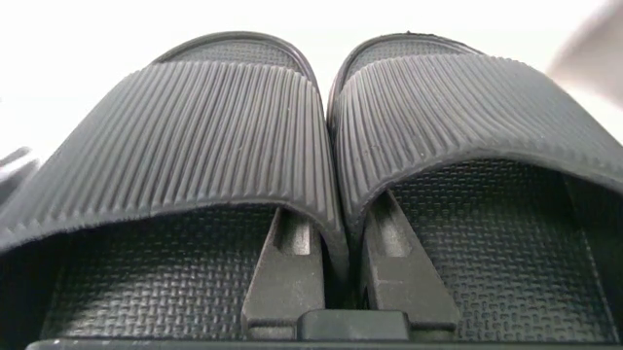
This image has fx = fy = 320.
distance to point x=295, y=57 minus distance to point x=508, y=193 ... 27 millimetres
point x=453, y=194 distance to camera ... 105 millimetres
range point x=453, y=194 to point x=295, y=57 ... 82 millimetres
